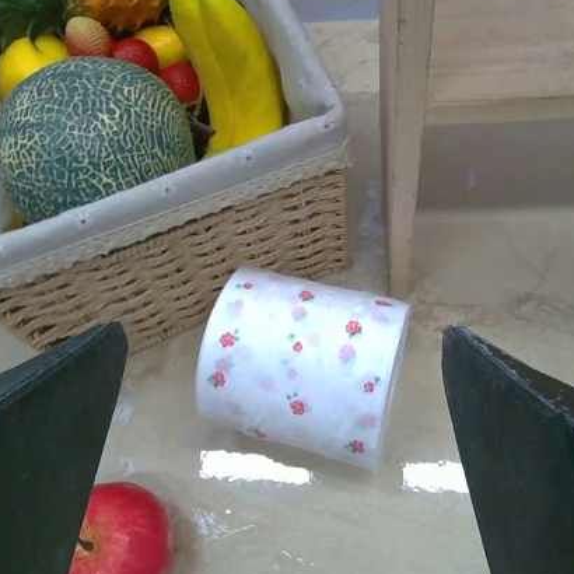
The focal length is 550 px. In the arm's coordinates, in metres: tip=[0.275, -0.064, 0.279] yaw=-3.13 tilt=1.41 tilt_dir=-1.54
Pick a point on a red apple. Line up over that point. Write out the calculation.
Red apple: at (123, 546)
Where the gripper would land: (342, 495)
Gap right in the picture ≈ -0.122 m
Gap up in the picture ≈ -0.034 m
Picture right, in the arm's axes = (cos(yaw), sin(yaw)) = (cos(-3.13), sin(-3.13)) = (-1.000, -0.012)
Picture up, in the arm's axes = (-sin(yaw), cos(yaw)) = (0.012, -1.000)
Move = gap right * picture right + gap up * picture up = -0.122 * (-1.000, -0.012) + (-0.034) * (0.012, -1.000) = (0.122, 0.035) m
Goal = tip + move = (0.275, -0.064) + (0.122, 0.035) = (0.397, -0.029) m
Distance to move = sqrt(0.122^2 + 0.035^2) = 0.127 m
Already lined up (within 0.02 m)? 0.127 >= 0.02, so no
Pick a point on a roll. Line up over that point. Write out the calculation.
Roll: at (300, 357)
Where the gripper would land: (342, 495)
Gap right in the picture ≈ -0.015 m
Gap up in the picture ≈ 0.059 m
Picture right, in the arm's axes = (cos(yaw), sin(yaw)) = (cos(-3.13), sin(-3.13)) = (-1.000, -0.012)
Picture up, in the arm's axes = (-sin(yaw), cos(yaw)) = (0.012, -1.000)
Move = gap right * picture right + gap up * picture up = -0.015 * (-1.000, -0.012) + 0.059 * (0.012, -1.000) = (0.016, -0.059) m
Goal = tip + move = (0.275, -0.064) + (0.016, -0.059) = (0.291, -0.123) m
Distance to move = sqrt(0.016^2 + (-0.059)^2) = 0.061 m
Already lined up (within 0.02 m)? 0.061 >= 0.02, so no
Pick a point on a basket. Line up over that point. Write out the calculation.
Basket: at (144, 256)
Where the gripper would land: (342, 495)
Gap right in the picture ≈ -0.115 m
Gap up in the picture ≈ 0.127 m
Picture right, in the arm's axes = (cos(yaw), sin(yaw)) = (cos(-3.13), sin(-3.13)) = (-1.000, -0.012)
Picture up, in the arm's axes = (-sin(yaw), cos(yaw)) = (0.012, -1.000)
Move = gap right * picture right + gap up * picture up = -0.115 * (-1.000, -0.012) + 0.127 * (0.012, -1.000) = (0.117, -0.126) m
Goal = tip + move = (0.275, -0.064) + (0.117, -0.126) = (0.392, -0.190) m
Distance to move = sqrt(0.117^2 + (-0.126)^2) = 0.172 m
Already lined up (within 0.02 m)? 0.172 >= 0.02, so no
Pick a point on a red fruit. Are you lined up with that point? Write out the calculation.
Red fruit: at (179, 77)
Where the gripper would land: (342, 495)
Gap right in the picture ≈ -0.115 m
Gap up in the picture ≈ 0.302 m
Picture right, in the arm's axes = (cos(yaw), sin(yaw)) = (cos(-3.13), sin(-3.13)) = (-1.000, -0.012)
Picture up, in the arm's axes = (-sin(yaw), cos(yaw)) = (0.012, -1.000)
Move = gap right * picture right + gap up * picture up = -0.115 * (-1.000, -0.012) + 0.302 * (0.012, -1.000) = (0.119, -0.301) m
Goal = tip + move = (0.275, -0.064) + (0.119, -0.301) = (0.394, -0.365) m
Distance to move = sqrt(0.119^2 + (-0.301)^2) = 0.324 m
Lined up (within 0.02 m)? 0.324 >= 0.02, so no
